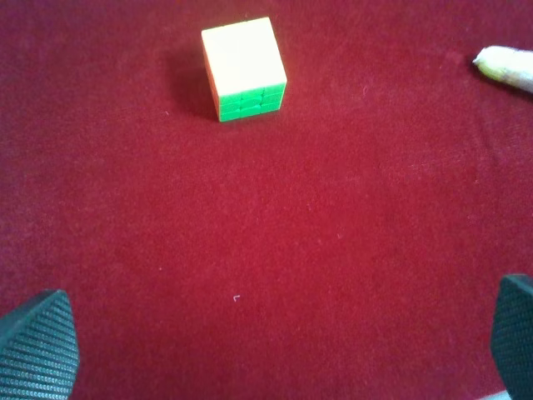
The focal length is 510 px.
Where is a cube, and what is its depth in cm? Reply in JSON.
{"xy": [246, 75], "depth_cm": 39.7}
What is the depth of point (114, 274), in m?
0.41
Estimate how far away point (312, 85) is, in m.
0.46
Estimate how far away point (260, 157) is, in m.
0.44
